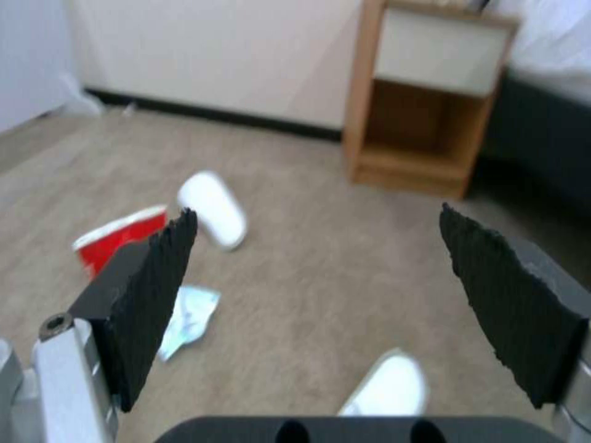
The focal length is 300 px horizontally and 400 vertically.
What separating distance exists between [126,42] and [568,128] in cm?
144.7

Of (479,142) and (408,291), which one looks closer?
(408,291)

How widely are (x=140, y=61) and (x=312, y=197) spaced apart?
852mm

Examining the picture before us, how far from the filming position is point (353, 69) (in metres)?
1.164

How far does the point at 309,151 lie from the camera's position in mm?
1183

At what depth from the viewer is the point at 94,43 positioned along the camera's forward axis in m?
1.185

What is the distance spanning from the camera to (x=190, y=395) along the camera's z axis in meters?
0.446

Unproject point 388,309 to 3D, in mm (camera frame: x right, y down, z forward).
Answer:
(196, 140, 629)

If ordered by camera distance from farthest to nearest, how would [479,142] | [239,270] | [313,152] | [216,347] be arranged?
[313,152] > [479,142] > [239,270] > [216,347]

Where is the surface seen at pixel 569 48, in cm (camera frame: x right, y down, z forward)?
(62.8, -29.7, 68.5)

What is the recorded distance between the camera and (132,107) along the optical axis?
4.080ft

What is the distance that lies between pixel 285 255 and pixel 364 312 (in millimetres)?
209

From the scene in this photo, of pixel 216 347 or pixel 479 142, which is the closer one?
pixel 216 347

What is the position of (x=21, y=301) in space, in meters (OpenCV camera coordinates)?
(-0.485, 0.107, 0.525)

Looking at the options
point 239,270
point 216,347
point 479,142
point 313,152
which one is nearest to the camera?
point 216,347

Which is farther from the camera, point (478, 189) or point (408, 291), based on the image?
point (478, 189)

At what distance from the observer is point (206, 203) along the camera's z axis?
2.456 feet

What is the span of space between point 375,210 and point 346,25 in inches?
22.98

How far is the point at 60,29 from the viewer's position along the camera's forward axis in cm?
111.0

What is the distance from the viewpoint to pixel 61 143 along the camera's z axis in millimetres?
962

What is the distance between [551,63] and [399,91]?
0.521 metres

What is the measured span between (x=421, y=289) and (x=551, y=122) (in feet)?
1.513

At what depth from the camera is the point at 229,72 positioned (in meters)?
1.214
